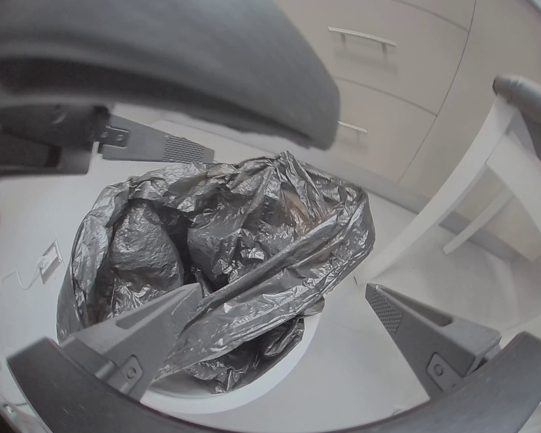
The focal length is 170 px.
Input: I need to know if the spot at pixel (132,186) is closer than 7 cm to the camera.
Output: no
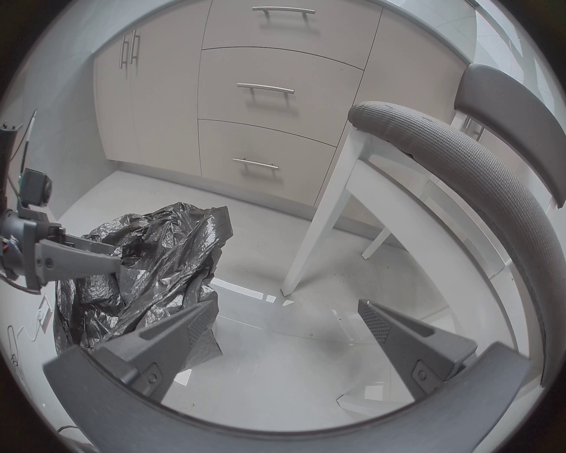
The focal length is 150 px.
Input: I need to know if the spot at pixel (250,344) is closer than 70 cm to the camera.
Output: yes
